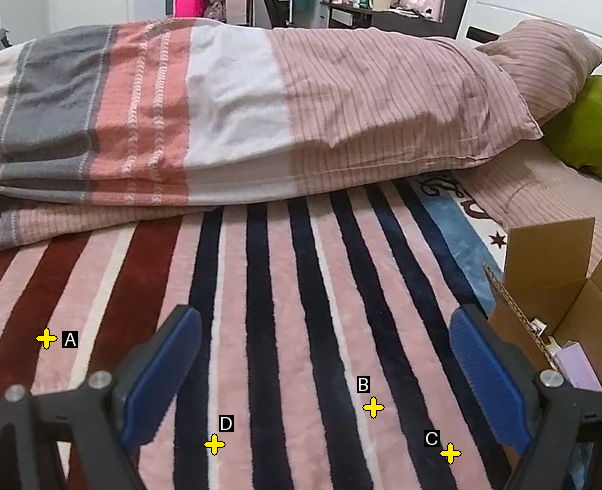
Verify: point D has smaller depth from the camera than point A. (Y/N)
Y
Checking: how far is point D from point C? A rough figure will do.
22 cm
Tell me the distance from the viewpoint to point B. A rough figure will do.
31 cm
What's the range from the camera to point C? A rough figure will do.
26 cm
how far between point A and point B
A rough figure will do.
38 cm
